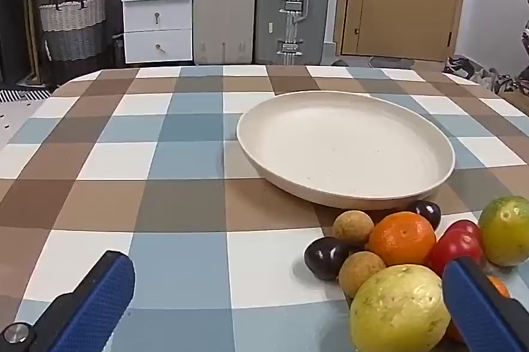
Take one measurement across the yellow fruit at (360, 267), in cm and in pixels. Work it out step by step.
True size ≈ 3.0 cm
Edges: (340, 287), (375, 254)
Apparent size = √((375 - 340)² + (287 - 254)²) = 48 px
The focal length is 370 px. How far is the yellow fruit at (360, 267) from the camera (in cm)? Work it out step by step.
Distance = focal length × true size / apparent size = 370 × 3.0 / 48 = 23.1 cm
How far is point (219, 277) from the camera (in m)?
0.23
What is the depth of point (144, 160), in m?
0.35
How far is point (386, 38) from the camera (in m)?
2.43
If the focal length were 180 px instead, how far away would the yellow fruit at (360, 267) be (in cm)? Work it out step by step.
Distance = focal length × true size / apparent size = 180 × 3.0 / 48 = 11.2 cm
